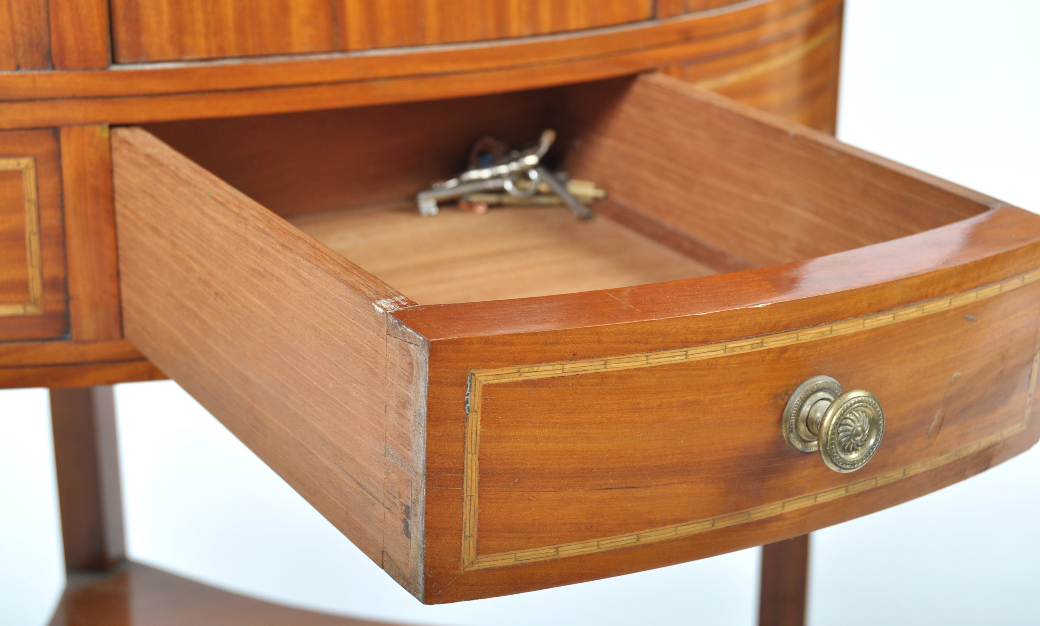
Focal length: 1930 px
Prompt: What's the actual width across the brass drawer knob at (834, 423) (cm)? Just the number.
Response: 2.9

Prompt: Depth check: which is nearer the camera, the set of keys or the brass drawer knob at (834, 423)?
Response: brass drawer knob

